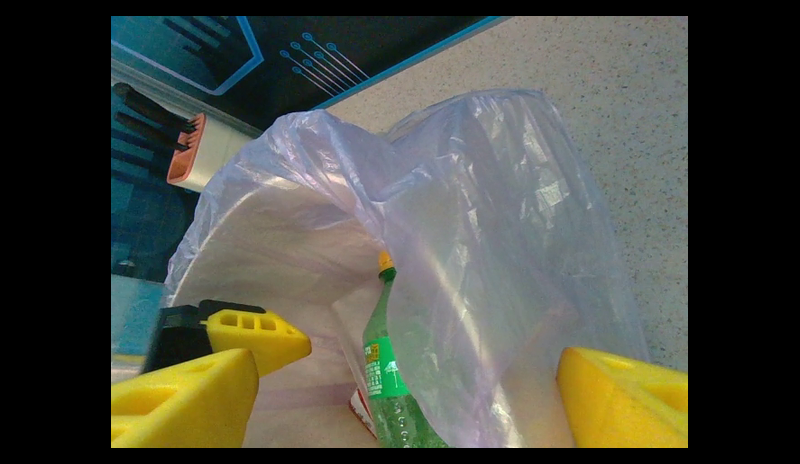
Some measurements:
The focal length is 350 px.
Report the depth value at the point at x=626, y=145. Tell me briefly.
It's roughly 34.9 cm from the lens.

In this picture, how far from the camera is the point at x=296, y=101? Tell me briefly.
80.2 cm or so.

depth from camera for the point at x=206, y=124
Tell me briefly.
Its depth is about 63.2 cm.

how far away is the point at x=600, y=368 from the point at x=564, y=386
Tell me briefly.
1.8 cm

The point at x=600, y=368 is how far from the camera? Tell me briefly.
Estimated at 7.6 cm.

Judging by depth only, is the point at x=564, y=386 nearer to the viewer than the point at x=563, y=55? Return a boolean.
True

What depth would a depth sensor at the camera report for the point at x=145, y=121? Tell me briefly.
I'd estimate 61.2 cm.

